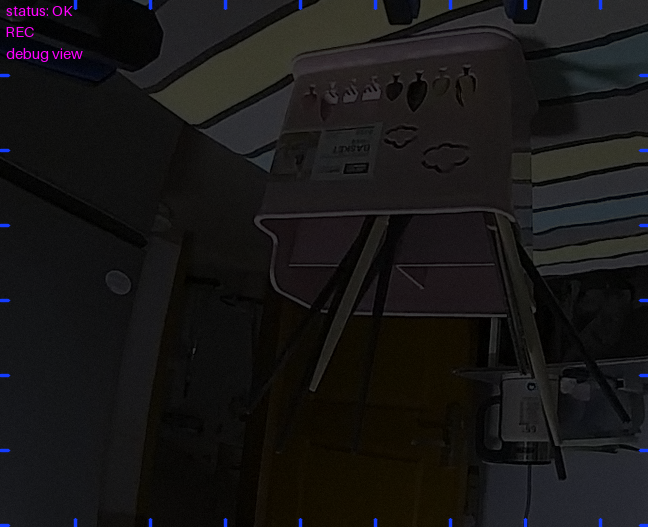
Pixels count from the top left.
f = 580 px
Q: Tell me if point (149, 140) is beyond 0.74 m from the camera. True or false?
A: true
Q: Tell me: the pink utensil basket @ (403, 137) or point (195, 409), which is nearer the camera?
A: The pink utensil basket @ (403, 137), by the look of it.
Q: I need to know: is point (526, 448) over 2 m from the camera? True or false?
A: false
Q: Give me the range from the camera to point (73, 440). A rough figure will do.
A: It's about 1.0 m away.
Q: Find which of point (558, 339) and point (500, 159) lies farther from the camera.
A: Point (558, 339), I'd say.
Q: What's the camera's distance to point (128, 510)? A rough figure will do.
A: Around 2.7 m.
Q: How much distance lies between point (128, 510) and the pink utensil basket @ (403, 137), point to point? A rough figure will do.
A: Approximately 3.0 m.
